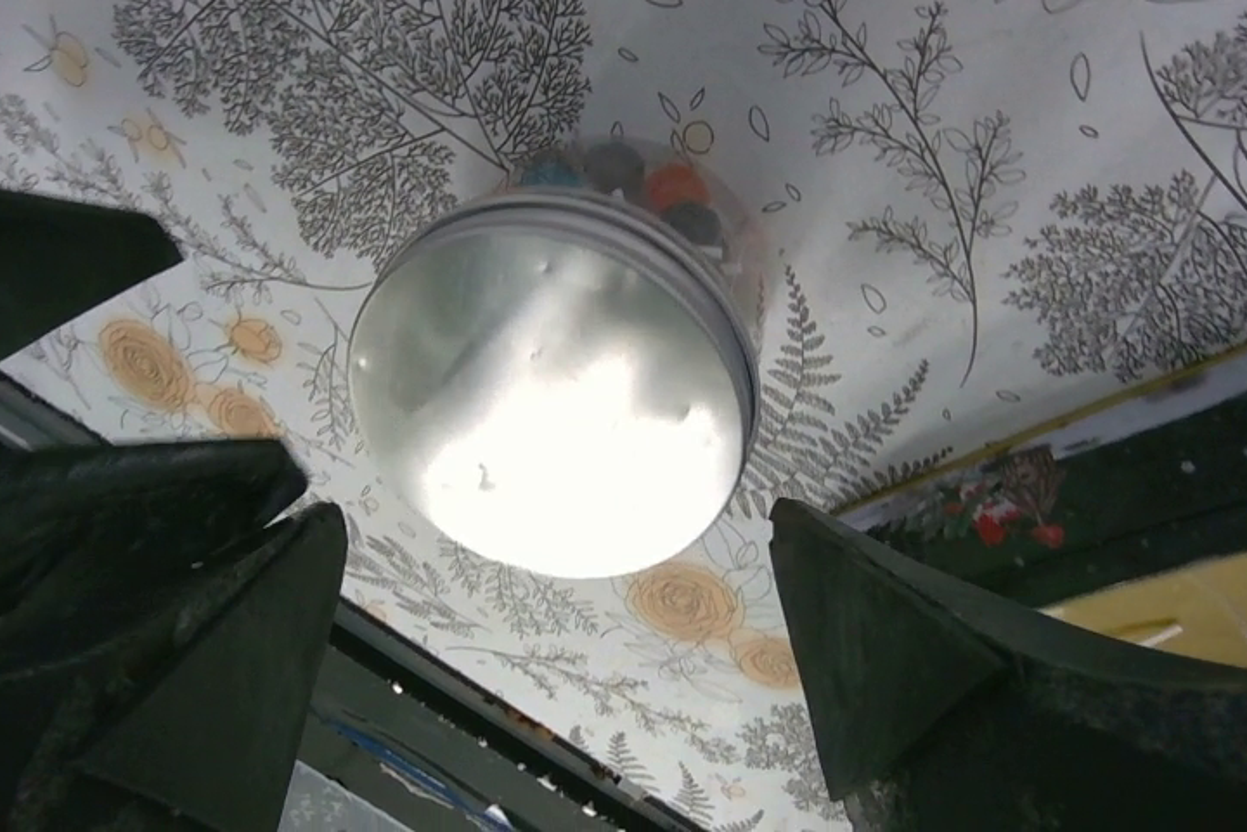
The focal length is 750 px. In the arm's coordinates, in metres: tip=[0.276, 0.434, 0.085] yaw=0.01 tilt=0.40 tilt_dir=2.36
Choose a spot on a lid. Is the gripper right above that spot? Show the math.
Lid: at (555, 390)
Spot straight below the gripper: (563, 498)
Error right in the image ≈ -0.001 m
Error up in the image ≈ 0.026 m
Image right, in the arm's axes = (cos(yaw), sin(yaw)) = (cos(0.01), sin(0.01)) = (1.000, 0.010)
Image up, in the arm's axes = (-sin(yaw), cos(yaw)) = (-0.010, 1.000)
Move = error right × image right + error up × image up = -0.001 × (1.000, 0.010) + 0.026 × (-0.010, 1.000) = (-0.001, 0.026) m
New position = tip + move = (0.276, 0.434) + (-0.001, 0.026) = (0.275, 0.460) m
Length of the move = √((-0.001)² + 0.026²) = 0.026 m
Lined up (within 0.02 m)? 0.026 ≥ 0.02, so no
